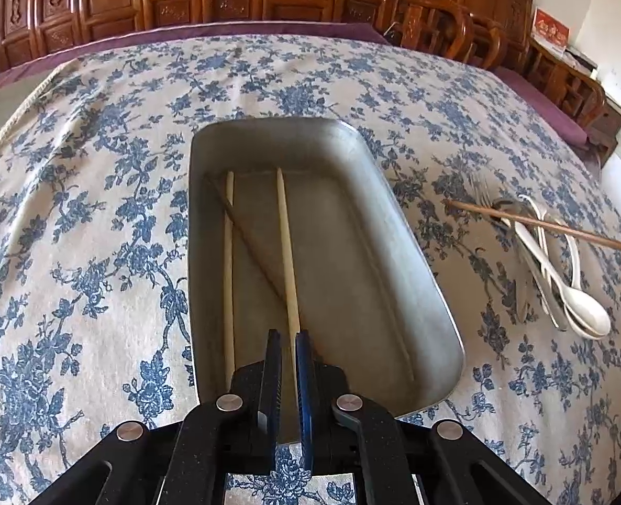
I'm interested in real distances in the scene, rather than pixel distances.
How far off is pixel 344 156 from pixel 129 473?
24.4 centimetres

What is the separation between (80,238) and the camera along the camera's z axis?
203 mm

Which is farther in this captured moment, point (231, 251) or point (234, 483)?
point (231, 251)

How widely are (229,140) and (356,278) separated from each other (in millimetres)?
137

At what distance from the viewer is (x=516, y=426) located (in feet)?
0.54

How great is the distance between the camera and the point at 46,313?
16.4 cm

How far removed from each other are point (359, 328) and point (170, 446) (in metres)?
0.15

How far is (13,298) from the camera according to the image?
0.16 m

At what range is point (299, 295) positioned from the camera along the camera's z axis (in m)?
0.20

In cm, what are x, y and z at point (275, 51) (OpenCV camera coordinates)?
(-5.2, -33.3, 45.6)

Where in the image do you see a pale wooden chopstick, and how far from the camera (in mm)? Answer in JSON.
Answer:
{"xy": [287, 244], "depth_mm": 224}

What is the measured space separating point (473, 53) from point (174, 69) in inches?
34.18

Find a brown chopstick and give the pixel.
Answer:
(546,226)

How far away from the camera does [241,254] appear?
0.704 feet

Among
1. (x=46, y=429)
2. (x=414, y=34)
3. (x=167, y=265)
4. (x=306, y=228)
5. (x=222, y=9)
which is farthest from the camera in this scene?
(x=222, y=9)

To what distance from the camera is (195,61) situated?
1.337ft

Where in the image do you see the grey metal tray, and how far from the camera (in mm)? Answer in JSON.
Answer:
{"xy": [416, 291], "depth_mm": 178}

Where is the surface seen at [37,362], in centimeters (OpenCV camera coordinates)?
(-17.6, 7.1, 14.4)

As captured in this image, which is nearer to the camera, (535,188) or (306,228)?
(306,228)

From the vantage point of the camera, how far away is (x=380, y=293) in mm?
213

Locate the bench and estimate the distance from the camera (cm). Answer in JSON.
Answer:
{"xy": [80, 244], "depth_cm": 20.0}
